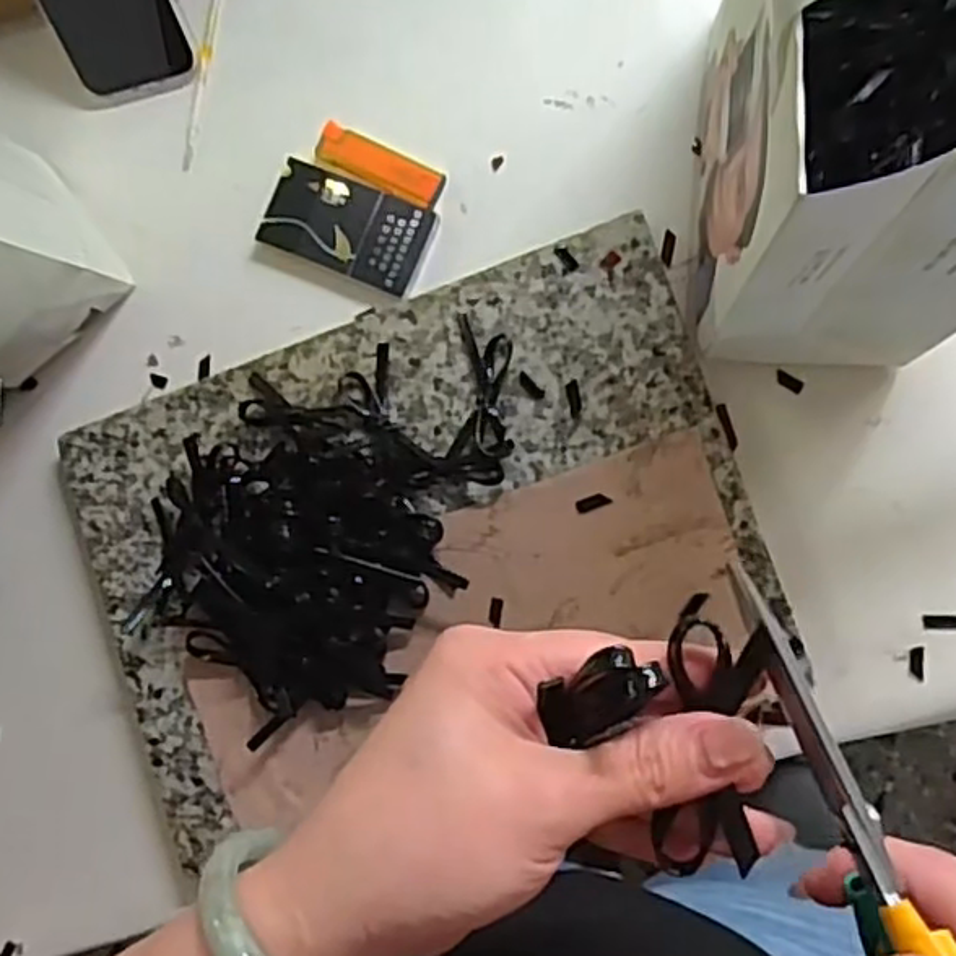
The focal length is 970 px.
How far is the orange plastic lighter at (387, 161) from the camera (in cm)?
58.7
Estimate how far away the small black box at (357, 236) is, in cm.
58.6
